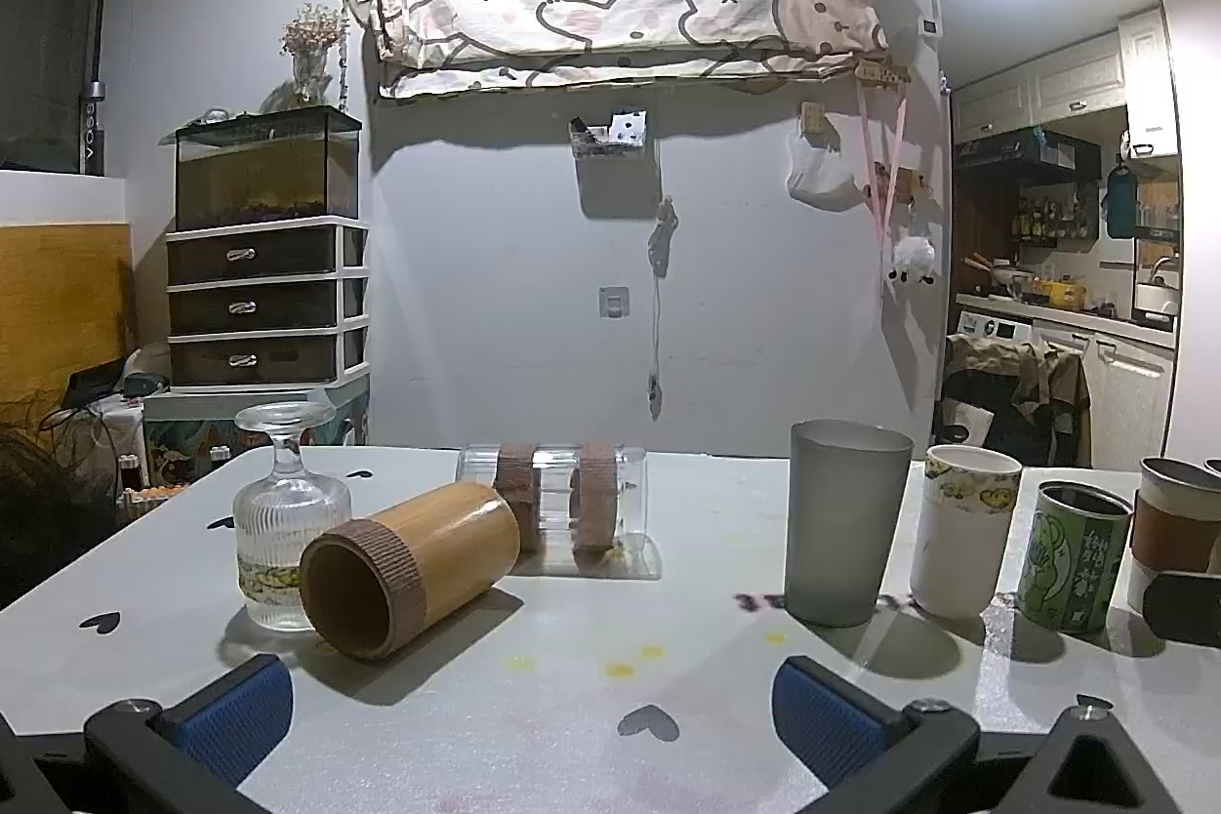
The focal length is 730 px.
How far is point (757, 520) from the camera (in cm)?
58.3
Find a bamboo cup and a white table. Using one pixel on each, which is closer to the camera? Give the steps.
Bamboo cup: pixel (410, 571), depth ≈ 36.0 cm
White table: pixel (535, 756), depth ≈ 30.0 cm
Depths: 30.0 < 36.0
Answer: white table
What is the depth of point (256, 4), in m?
1.16
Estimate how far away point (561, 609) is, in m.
0.44
